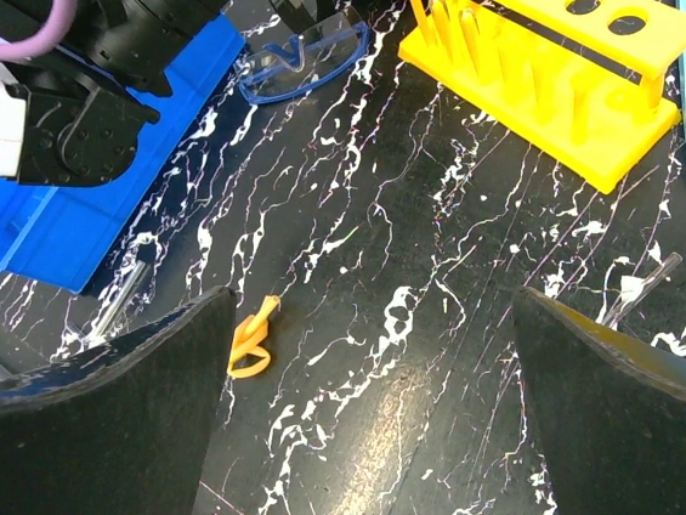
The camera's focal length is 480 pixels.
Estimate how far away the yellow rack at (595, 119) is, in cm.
36.1
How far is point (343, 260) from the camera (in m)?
0.395
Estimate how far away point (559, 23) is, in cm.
29.6
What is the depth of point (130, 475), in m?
0.085
